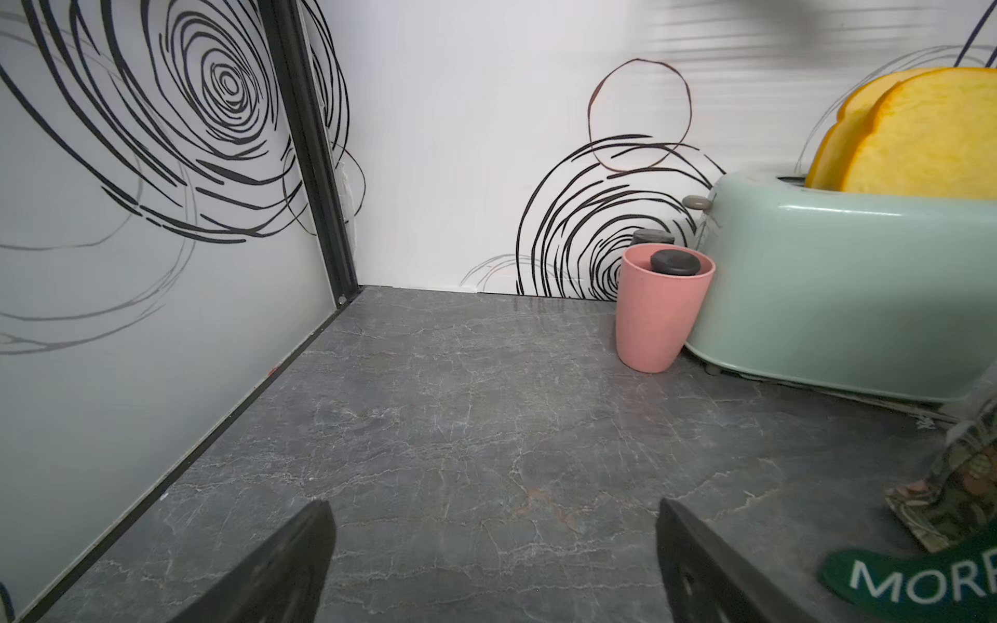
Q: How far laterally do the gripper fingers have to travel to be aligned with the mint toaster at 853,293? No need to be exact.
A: 28 cm right
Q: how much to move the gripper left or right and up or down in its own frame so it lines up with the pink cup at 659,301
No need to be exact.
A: 14 cm right, 4 cm down
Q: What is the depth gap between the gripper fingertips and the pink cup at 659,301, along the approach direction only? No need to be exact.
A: 21 cm
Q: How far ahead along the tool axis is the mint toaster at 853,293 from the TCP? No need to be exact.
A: 19 cm
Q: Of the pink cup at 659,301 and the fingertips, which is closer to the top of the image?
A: the pink cup at 659,301
